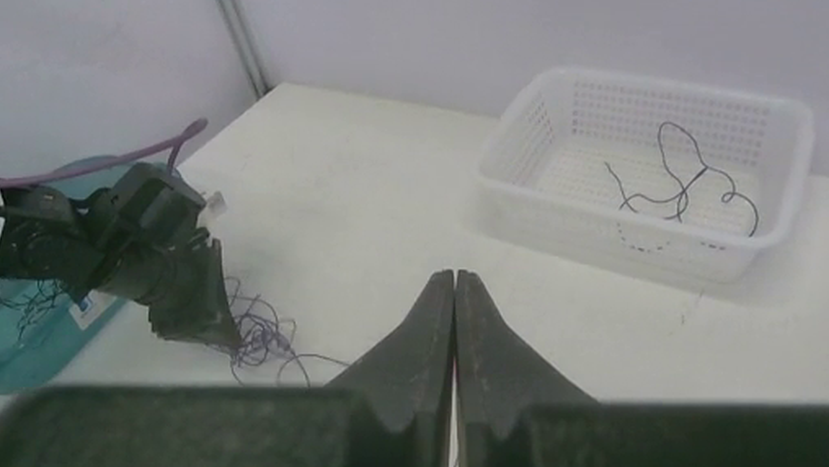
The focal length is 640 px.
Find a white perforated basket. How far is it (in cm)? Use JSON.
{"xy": [578, 121], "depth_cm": 93.0}
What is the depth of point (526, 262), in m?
0.79
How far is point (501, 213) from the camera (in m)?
0.86
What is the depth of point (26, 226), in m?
0.49
